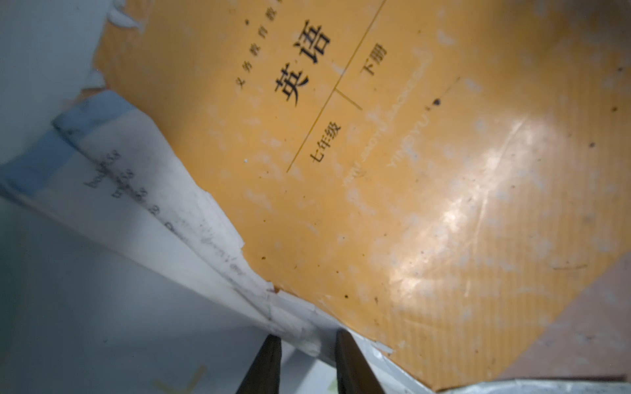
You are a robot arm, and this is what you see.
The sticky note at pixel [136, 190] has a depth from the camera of 8.0 centimeters.
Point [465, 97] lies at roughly 7.0 centimeters from the camera.
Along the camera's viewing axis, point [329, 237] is 8.3 centimeters out.
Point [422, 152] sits 7.5 centimeters from the camera.
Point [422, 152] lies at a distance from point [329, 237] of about 4.3 centimeters.
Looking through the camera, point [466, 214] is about 7.8 centimeters away.
